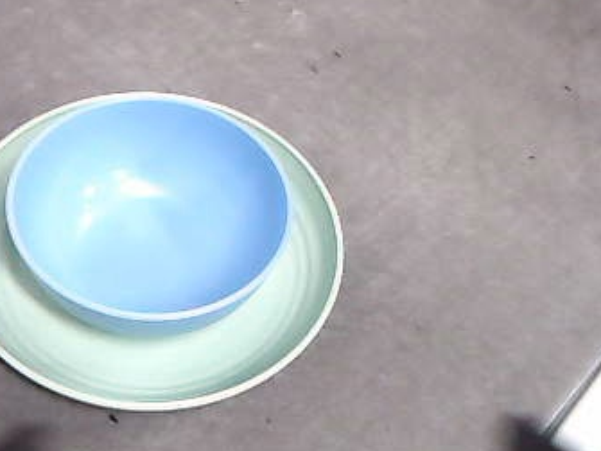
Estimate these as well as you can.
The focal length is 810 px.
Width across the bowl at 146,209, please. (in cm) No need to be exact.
14 cm
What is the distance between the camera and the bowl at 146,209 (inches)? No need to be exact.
18 in
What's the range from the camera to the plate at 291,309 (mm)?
425 mm
